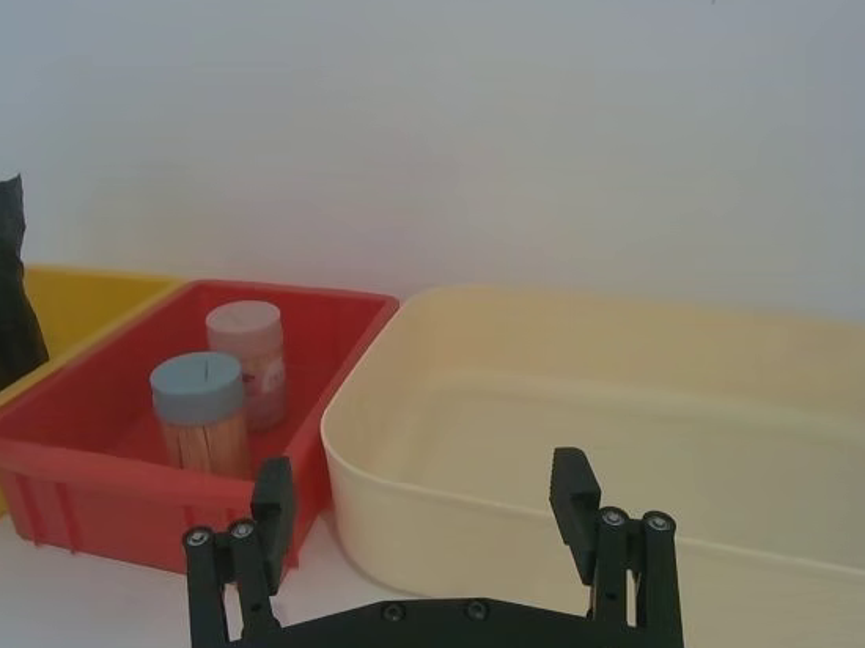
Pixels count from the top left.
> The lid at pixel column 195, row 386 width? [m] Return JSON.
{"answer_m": 0.045}
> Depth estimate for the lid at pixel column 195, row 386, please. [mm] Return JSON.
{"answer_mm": 328}
